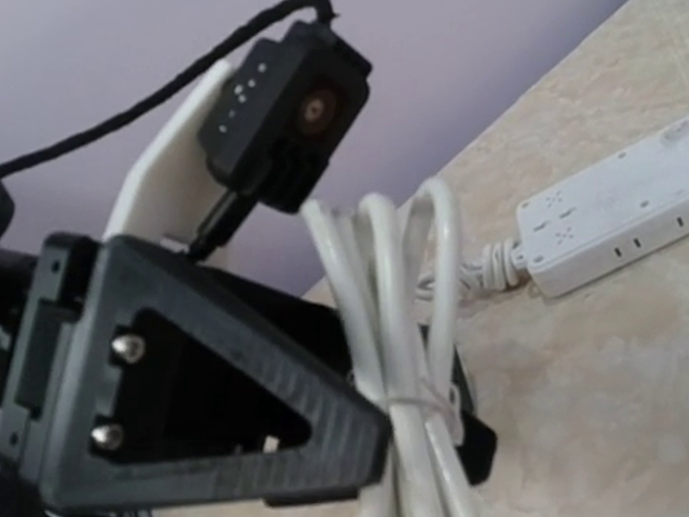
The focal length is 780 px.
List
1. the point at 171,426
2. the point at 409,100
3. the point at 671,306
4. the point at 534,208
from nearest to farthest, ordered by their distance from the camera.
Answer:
the point at 171,426
the point at 671,306
the point at 534,208
the point at 409,100

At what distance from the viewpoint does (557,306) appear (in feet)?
1.581

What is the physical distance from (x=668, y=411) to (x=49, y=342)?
303 mm

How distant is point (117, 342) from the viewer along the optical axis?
0.574 feet

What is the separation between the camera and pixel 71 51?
61.8 cm

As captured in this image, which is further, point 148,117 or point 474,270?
point 148,117

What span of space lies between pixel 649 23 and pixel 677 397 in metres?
0.440

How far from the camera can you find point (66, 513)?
0.170 meters

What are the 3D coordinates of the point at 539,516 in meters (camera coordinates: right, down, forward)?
(0.097, 0.129, 0.375)

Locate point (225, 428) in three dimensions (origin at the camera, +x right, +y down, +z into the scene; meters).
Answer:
(-0.036, 0.051, 0.230)

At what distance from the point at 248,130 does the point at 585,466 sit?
10.32 inches

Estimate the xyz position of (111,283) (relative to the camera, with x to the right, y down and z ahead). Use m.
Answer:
(-0.054, 0.006, 0.177)

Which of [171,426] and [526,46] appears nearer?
[171,426]

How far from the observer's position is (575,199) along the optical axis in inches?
19.64

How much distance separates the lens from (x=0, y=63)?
1.970ft

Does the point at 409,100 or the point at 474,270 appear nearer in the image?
the point at 474,270

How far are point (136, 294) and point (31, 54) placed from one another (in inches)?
20.09

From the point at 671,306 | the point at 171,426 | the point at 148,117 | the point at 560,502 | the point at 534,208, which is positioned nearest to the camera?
the point at 171,426

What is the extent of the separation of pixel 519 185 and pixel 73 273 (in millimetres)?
476

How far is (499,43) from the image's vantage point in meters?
0.755

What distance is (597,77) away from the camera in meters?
0.668

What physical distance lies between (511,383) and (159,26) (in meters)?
0.412

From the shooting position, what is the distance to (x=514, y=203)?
60.2 centimetres
